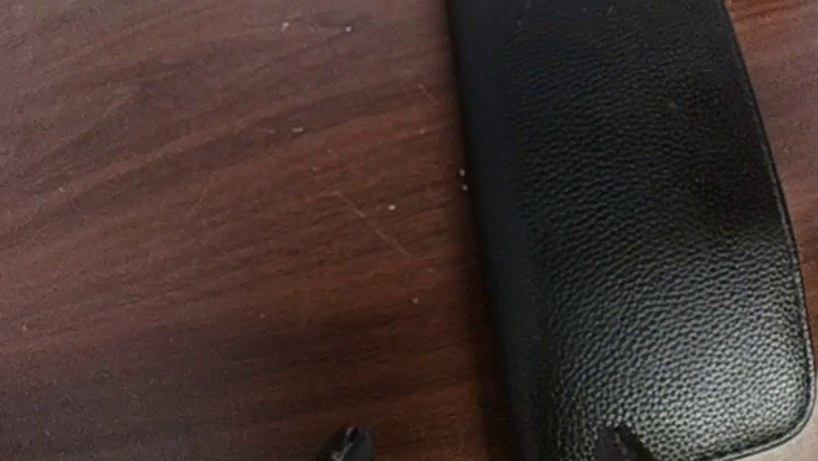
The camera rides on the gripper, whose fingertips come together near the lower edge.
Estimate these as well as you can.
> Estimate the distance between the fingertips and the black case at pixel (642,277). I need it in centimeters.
7.8cm.
